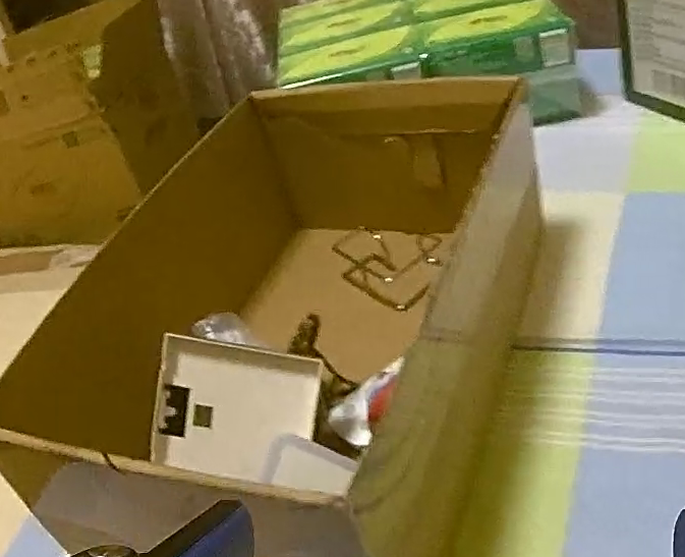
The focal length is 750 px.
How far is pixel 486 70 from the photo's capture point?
64.1 centimetres

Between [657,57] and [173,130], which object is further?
[173,130]

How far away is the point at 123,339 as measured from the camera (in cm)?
45.4

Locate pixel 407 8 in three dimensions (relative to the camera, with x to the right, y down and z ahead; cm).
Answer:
(5.9, -27.1, 73.3)

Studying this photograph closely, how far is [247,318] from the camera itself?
563 mm

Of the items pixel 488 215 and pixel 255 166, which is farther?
pixel 255 166

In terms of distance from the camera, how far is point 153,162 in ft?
4.41

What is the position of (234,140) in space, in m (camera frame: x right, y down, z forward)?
(-0.081, -0.102, 0.556)

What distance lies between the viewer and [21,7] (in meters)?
1.78

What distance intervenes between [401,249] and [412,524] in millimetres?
297

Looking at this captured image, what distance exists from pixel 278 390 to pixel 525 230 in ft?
0.65

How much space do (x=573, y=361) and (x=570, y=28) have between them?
0.33 metres

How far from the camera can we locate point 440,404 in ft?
1.11

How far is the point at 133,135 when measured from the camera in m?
1.29

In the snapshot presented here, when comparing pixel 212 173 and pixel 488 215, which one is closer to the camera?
pixel 488 215

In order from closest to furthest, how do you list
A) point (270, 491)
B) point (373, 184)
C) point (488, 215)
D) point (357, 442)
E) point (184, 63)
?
point (270, 491) < point (488, 215) < point (357, 442) < point (373, 184) < point (184, 63)

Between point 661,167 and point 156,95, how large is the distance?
1002 millimetres

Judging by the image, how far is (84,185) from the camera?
4.298 feet

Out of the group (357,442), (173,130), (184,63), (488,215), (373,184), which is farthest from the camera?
(184,63)

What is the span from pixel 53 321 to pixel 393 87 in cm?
27.3

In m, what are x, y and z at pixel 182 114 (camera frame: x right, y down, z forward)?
(-0.315, -0.317, 1.444)

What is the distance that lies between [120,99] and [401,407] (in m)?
1.09

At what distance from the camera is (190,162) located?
512 millimetres
